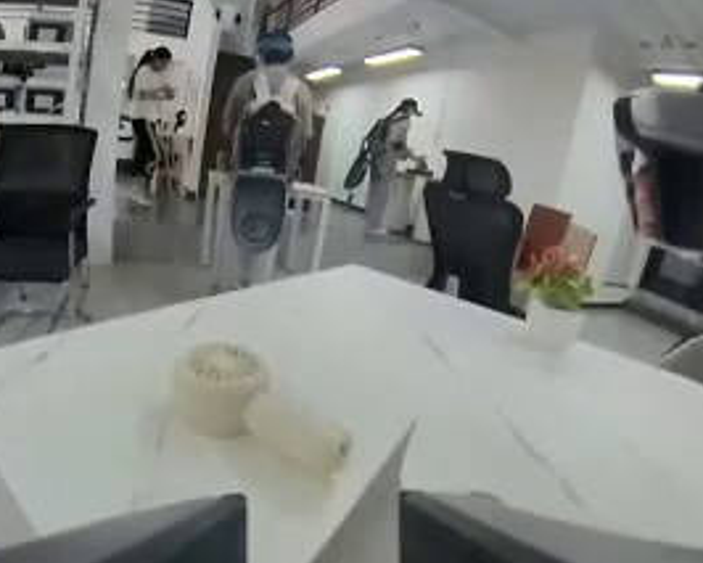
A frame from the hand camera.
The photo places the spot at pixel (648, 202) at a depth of 228 mm.
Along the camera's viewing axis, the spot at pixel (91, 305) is 2073 mm out.
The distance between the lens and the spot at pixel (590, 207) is 3830 mm.
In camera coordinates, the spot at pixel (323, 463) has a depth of 234 mm.
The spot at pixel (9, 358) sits 273 mm from the camera.
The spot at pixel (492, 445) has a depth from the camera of 320 mm.
